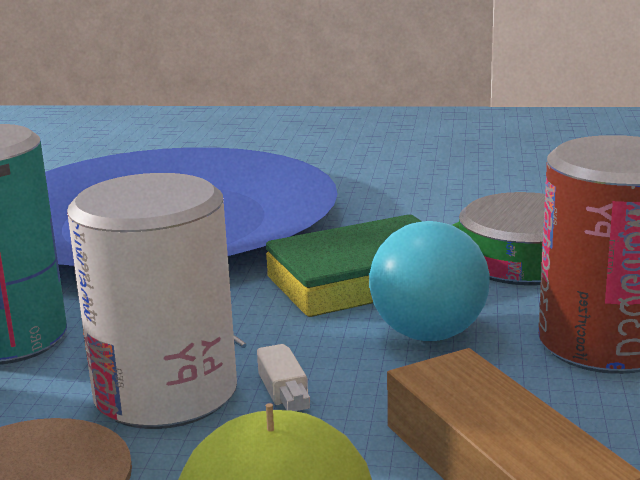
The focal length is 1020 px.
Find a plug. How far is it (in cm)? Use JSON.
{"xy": [283, 377], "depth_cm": 51.1}
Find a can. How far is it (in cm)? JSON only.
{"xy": [154, 298], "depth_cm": 46.7}
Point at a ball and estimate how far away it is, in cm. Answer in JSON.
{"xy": [429, 281], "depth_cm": 53.5}
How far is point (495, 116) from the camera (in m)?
1.010
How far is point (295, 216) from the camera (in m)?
0.730
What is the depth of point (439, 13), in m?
2.925
